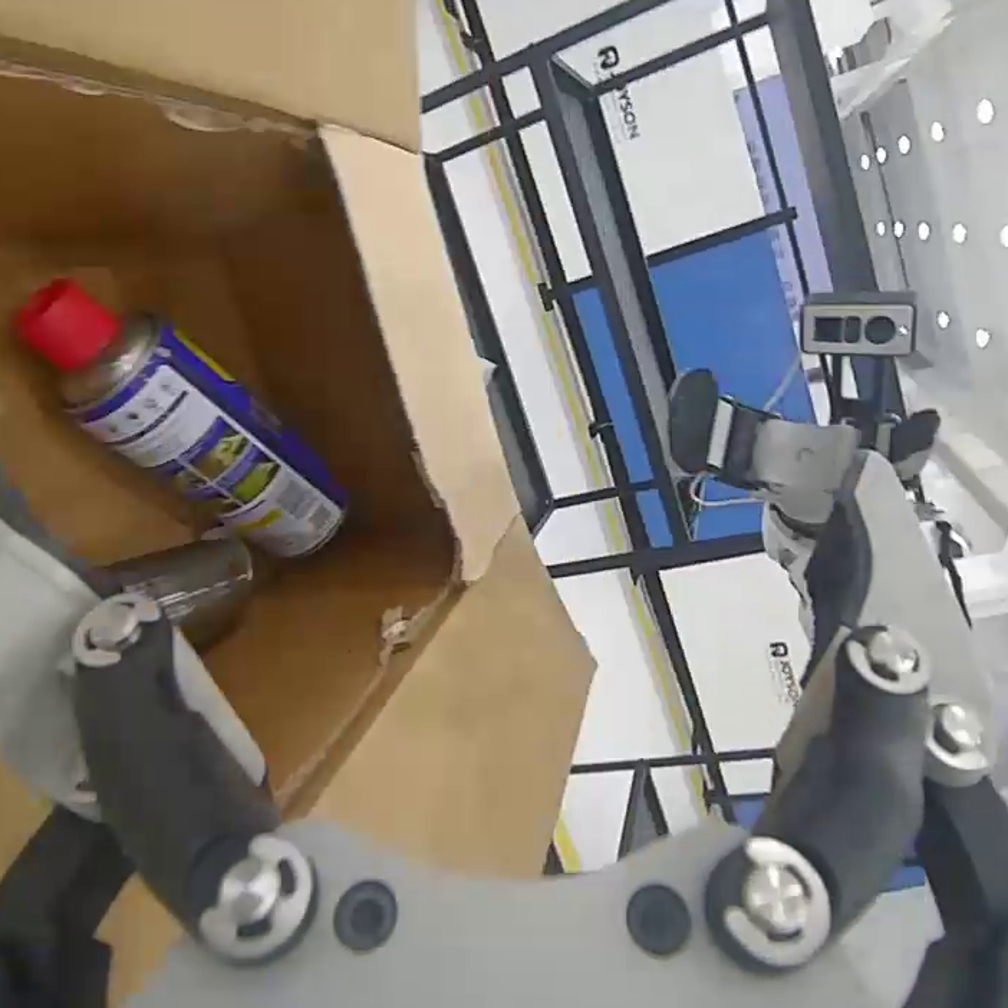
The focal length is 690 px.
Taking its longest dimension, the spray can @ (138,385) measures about 195 mm.
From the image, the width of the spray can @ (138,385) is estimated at 60 mm.
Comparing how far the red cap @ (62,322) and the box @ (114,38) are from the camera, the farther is the red cap.
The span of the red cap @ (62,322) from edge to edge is 35 mm.
